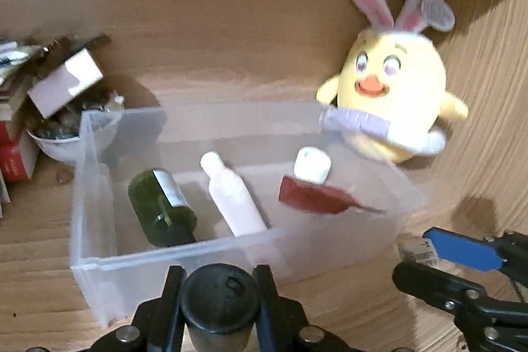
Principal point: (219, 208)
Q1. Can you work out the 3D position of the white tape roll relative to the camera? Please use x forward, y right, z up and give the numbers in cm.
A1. [31.2, 9.5, 3.2]

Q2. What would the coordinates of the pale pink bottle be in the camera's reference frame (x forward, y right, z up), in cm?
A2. [27.8, 1.2, 0.1]

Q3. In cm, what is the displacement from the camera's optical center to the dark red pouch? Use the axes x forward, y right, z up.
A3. [26.9, 8.4, 0.1]

